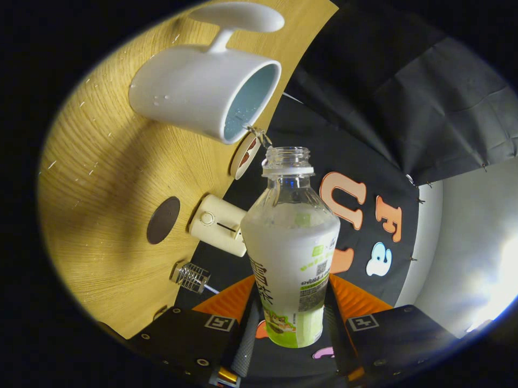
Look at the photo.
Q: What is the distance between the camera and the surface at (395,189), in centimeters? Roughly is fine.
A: About 101 cm.
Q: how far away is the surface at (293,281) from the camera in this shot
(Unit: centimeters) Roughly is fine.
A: About 9 cm.
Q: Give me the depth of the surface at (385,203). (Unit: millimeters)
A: About 922 mm.
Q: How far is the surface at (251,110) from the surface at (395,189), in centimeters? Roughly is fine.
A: About 134 cm.
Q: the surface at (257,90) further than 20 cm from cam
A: No.
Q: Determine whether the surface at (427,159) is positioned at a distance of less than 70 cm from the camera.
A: No.
